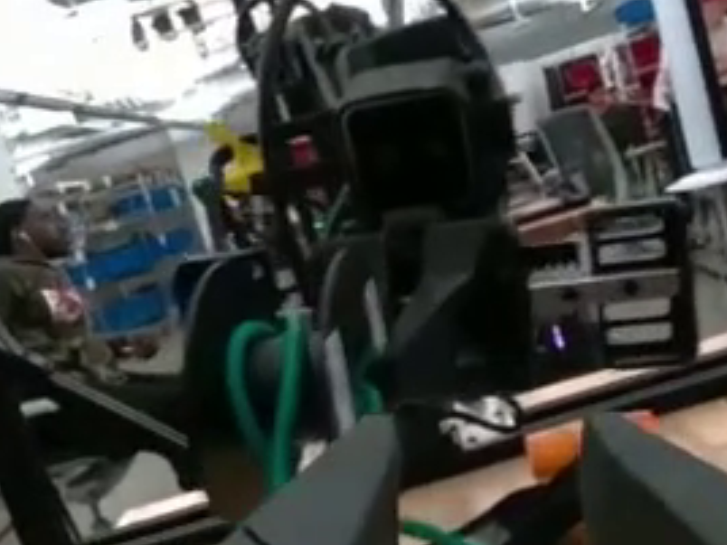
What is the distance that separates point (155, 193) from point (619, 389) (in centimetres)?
470.4

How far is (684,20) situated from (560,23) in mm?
1992

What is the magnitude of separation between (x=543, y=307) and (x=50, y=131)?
5351 millimetres

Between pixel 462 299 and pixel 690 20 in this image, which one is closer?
pixel 462 299

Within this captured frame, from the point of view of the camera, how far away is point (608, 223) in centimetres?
29.7

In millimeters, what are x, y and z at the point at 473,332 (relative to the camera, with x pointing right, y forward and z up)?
(37, 289, -20)

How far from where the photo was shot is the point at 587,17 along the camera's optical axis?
5061 millimetres

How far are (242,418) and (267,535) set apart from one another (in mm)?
143

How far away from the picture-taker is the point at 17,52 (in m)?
5.220

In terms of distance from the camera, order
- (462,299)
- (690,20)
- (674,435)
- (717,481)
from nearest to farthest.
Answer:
(717,481)
(462,299)
(674,435)
(690,20)

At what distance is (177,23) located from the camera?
536.1 centimetres

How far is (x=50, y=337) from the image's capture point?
3.018 metres

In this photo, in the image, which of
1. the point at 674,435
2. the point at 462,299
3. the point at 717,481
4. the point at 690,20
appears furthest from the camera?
the point at 690,20

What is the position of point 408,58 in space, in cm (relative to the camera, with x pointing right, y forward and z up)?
(1.9, 36.6, 8.8)

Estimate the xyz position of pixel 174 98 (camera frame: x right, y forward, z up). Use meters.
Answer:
(-1.137, 5.447, 1.052)

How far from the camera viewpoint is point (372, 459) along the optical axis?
0.087 m

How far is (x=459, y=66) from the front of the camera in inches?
13.40

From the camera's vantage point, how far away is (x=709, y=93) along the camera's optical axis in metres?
3.201

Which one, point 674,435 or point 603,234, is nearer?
point 603,234

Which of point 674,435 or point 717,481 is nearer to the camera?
point 717,481

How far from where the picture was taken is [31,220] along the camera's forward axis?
326.1 cm

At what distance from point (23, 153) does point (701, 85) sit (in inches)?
148.23
